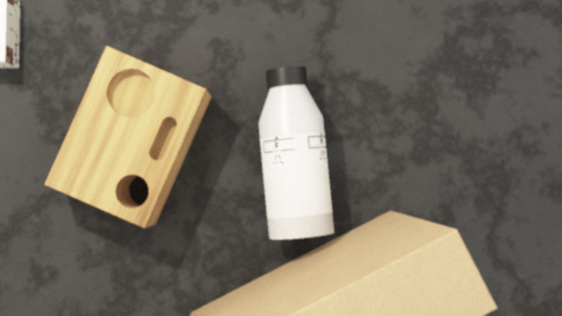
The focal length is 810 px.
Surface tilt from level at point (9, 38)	89°
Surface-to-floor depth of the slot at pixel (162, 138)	12 millimeters
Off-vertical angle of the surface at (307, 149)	67°
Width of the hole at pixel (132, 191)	24 millimeters
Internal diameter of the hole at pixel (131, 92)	34 millimeters
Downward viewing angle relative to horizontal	89°
